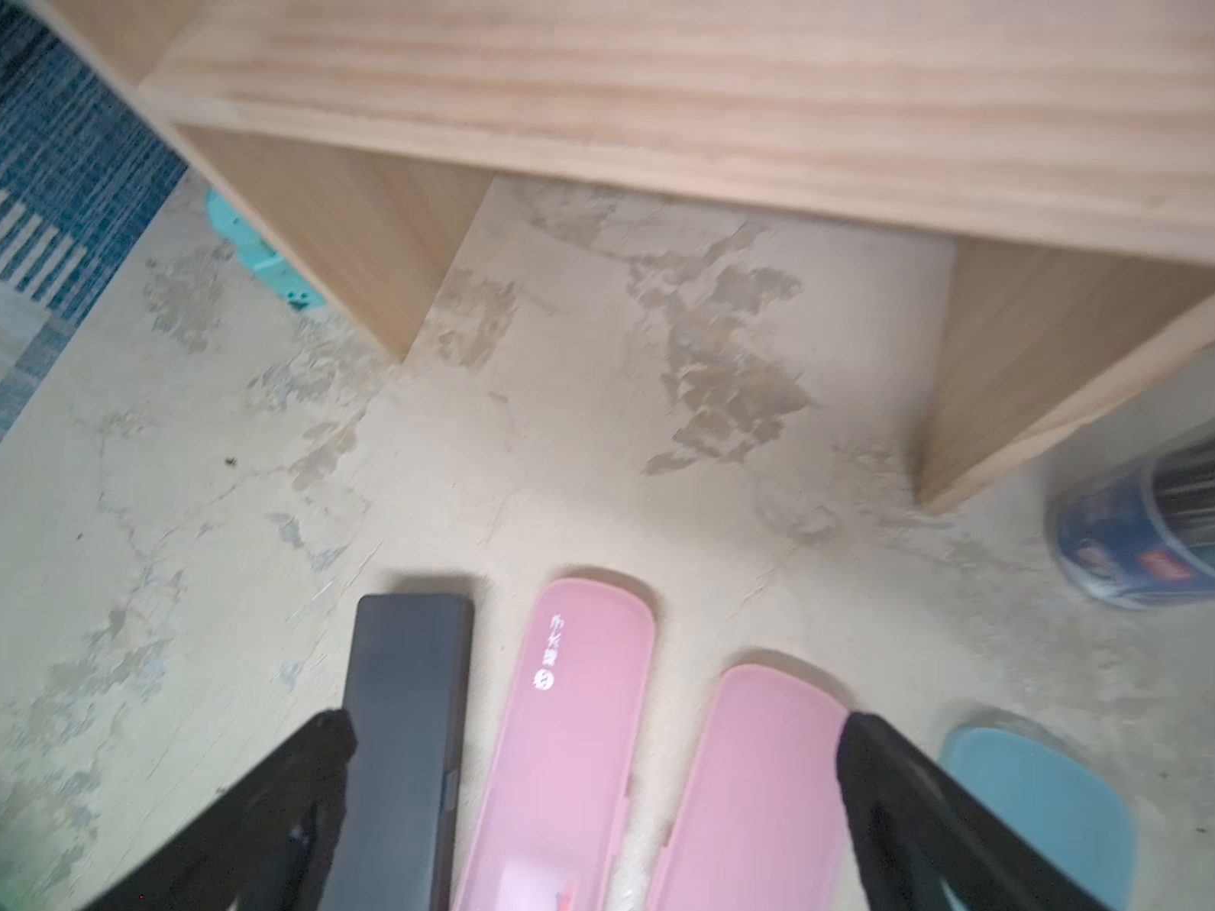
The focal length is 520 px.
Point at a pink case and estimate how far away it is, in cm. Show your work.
Pixel: (554, 803)
Edges: (498, 741), (627, 775)
Size in pixels = √((627 − 498)² + (775 − 741)²) = 133 px
Physical size ≈ 7.4 cm
Distance = focal length × physical size ÷ size in pixels = 520 × 7.4 ÷ 133 = 28.9 cm
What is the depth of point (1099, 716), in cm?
26.1
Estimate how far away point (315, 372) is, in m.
0.43
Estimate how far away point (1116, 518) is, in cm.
24.4
